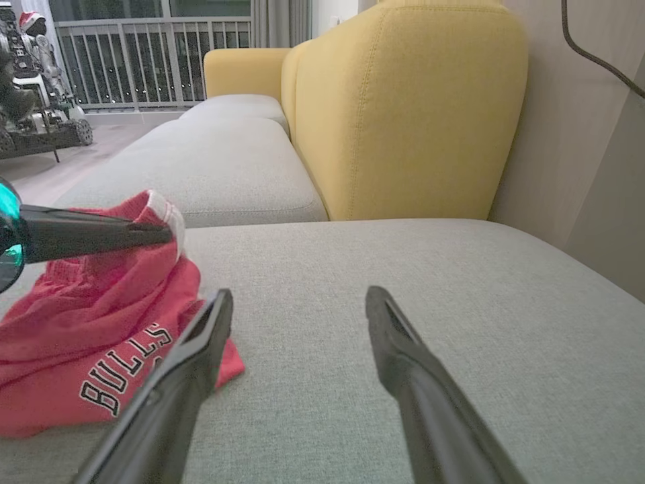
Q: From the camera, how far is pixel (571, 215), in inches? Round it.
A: 21 in
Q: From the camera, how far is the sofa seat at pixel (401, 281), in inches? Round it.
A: 13 in
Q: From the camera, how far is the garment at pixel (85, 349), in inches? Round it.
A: 7 in
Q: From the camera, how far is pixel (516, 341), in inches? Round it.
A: 11 in
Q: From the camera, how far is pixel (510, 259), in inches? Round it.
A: 16 in
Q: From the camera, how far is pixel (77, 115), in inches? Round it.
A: 104 in
